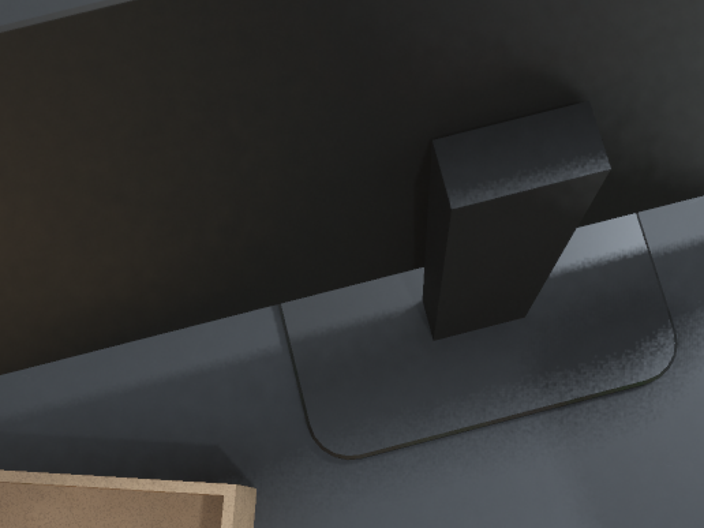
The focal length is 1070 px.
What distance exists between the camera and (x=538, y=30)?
29.8 cm

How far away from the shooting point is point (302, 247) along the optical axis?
1.491ft

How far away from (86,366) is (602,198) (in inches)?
12.52

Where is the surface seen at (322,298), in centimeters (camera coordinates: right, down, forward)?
(-1.7, 2.0, 62.5)

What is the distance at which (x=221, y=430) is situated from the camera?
620mm

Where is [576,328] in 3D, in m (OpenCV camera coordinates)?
(0.130, 0.037, 0.613)

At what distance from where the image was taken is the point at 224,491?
53.8 cm

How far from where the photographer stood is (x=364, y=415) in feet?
1.995

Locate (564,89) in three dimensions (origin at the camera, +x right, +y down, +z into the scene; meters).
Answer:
(0.069, -0.057, 0.348)

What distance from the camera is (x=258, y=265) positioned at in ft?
1.524

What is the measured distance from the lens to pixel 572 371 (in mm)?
608

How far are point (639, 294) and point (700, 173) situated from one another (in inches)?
5.07

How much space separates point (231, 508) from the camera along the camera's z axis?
53.6 cm

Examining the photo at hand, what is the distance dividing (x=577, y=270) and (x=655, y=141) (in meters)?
0.198

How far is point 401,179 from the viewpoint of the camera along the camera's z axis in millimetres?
398
